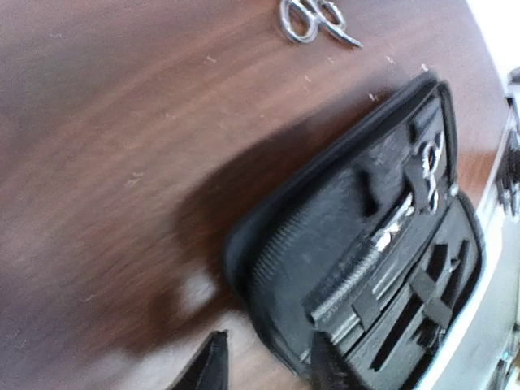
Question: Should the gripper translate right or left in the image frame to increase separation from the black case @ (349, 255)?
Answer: left

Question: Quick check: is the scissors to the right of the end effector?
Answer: yes

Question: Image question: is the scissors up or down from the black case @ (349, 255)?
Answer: up

